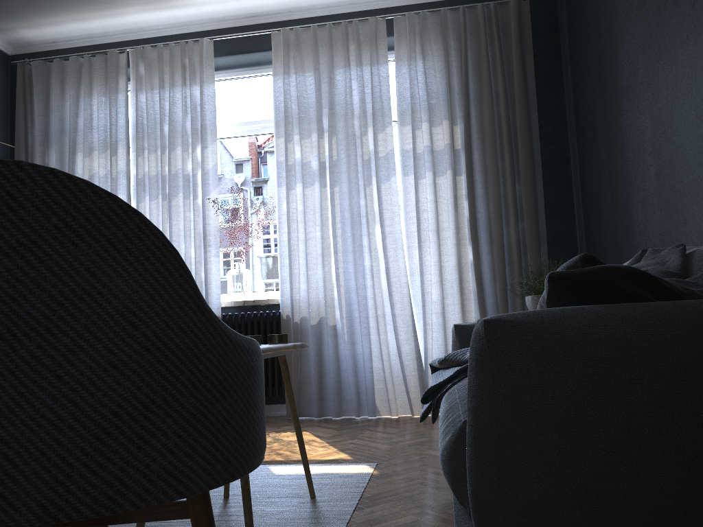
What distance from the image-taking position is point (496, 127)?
4123 mm

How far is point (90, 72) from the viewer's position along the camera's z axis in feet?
15.2

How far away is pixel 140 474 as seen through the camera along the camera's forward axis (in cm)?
81

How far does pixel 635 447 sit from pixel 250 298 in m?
3.90

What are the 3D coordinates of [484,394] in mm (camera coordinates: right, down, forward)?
(193, 176, 885)

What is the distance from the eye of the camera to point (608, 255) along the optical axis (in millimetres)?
3432

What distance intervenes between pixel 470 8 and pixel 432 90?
0.65 metres

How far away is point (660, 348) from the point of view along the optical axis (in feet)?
2.67

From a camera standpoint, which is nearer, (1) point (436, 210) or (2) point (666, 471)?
(2) point (666, 471)

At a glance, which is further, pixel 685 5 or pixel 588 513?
pixel 685 5

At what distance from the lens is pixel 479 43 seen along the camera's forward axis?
4.20 meters

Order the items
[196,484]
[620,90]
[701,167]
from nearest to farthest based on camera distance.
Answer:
[196,484] < [701,167] < [620,90]

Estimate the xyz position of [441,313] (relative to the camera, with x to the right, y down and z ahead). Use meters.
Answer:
(0.60, 0.27, 4.08)

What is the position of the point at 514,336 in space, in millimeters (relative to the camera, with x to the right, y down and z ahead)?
(225, 87, 840)

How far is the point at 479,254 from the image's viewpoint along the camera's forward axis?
4031mm

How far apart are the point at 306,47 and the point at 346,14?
1.46 feet

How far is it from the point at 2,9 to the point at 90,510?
4.74 meters

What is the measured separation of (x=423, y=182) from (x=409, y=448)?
6.23ft

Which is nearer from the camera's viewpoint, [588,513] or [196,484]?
[588,513]

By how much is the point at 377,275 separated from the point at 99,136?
2368 millimetres

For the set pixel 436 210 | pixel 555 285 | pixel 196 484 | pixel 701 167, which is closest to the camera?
pixel 196 484

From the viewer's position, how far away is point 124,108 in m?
4.60

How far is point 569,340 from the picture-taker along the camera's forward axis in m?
0.83
